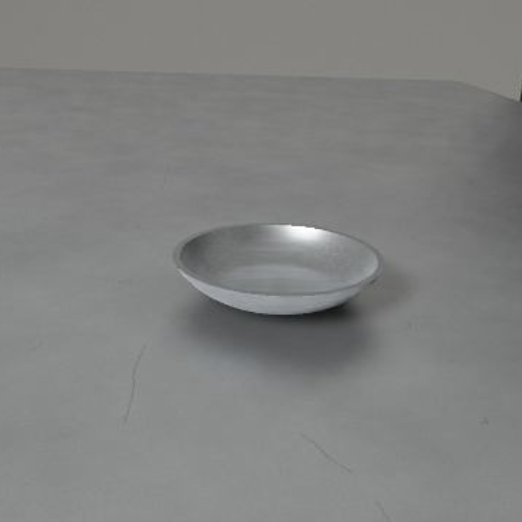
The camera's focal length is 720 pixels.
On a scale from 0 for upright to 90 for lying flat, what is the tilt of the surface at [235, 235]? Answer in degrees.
37°
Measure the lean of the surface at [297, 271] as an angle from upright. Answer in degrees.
88°
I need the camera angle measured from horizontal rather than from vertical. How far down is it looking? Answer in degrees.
20°
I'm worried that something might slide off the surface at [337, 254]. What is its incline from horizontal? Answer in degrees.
45°
